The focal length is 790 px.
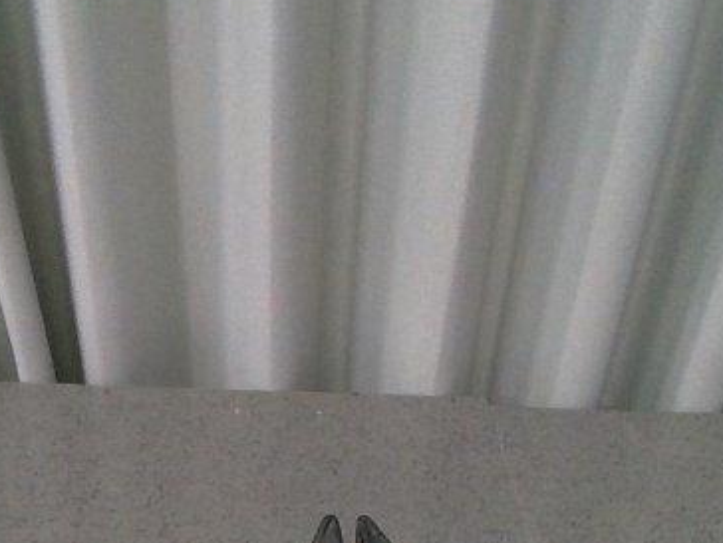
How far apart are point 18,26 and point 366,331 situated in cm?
34.7

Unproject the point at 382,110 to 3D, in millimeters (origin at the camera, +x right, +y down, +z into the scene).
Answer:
(13, -114, 589)

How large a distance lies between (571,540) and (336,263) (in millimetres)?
271

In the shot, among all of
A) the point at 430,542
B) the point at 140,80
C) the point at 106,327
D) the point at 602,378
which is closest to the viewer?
the point at 430,542

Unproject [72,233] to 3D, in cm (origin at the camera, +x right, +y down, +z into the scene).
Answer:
(-21.5, -2.9, 57.5)

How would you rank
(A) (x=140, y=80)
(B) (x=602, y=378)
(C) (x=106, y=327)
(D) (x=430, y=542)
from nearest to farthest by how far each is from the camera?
(D) (x=430, y=542) < (A) (x=140, y=80) < (C) (x=106, y=327) < (B) (x=602, y=378)

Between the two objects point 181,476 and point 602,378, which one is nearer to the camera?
point 181,476

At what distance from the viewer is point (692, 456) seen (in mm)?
590

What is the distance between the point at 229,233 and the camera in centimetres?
60.2

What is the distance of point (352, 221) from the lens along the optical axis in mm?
630

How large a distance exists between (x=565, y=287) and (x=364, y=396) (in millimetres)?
174

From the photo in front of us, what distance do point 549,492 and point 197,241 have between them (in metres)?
0.320

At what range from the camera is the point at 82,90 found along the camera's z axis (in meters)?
0.530

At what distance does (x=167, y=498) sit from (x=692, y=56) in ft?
1.472

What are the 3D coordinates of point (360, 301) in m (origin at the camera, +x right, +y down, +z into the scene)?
(-0.002, 0.025, 0.655)

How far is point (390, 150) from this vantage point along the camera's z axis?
594 millimetres

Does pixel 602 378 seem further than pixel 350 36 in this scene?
Yes

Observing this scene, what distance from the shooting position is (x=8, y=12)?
53.2cm

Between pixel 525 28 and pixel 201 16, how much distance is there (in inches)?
8.56

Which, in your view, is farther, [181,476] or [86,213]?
[86,213]

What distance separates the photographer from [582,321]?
62.7 centimetres

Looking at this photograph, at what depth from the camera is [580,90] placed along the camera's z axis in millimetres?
583

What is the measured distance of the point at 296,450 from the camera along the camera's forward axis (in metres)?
0.559
